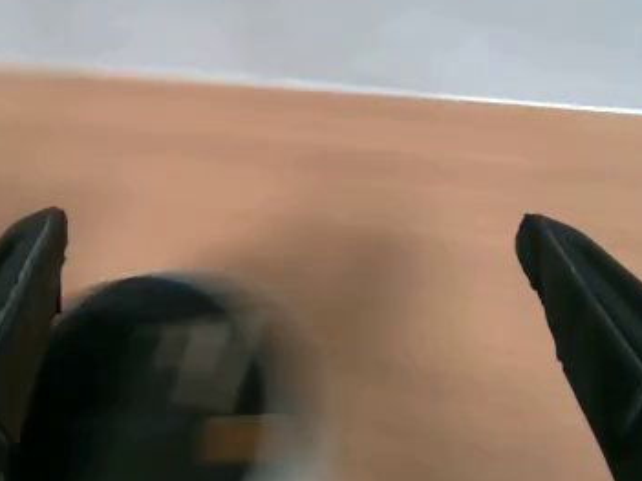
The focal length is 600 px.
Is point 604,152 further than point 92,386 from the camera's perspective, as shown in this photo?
Yes

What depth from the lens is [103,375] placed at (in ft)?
0.932

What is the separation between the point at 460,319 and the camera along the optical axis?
1.744ft

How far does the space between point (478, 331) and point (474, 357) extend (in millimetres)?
25

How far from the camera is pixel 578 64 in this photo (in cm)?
61.4

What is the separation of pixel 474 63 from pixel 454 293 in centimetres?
24.8

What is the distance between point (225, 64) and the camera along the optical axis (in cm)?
70.9

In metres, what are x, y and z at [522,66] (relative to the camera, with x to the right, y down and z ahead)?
(0.199, -0.174, 0.627)

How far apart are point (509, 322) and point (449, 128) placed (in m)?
0.234

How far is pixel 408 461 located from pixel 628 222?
1.021 feet

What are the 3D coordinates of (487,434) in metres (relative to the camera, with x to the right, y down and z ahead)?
(0.123, 0.145, 0.463)

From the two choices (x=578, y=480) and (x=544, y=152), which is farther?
(x=544, y=152)

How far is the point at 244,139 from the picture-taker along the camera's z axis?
0.702 meters

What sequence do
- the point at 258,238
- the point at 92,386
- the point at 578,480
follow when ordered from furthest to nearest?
1. the point at 258,238
2. the point at 578,480
3. the point at 92,386

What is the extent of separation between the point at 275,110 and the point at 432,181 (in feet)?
0.672

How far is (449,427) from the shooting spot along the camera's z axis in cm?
46.9

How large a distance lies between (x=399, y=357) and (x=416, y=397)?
38mm

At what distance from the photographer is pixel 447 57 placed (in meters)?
0.637

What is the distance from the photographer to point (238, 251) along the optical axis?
60.1cm

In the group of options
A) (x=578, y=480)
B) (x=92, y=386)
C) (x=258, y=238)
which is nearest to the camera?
(x=92, y=386)

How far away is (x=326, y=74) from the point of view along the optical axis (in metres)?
0.686

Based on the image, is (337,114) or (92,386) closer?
(92,386)

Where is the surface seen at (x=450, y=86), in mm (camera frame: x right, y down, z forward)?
(137, -164, 660)
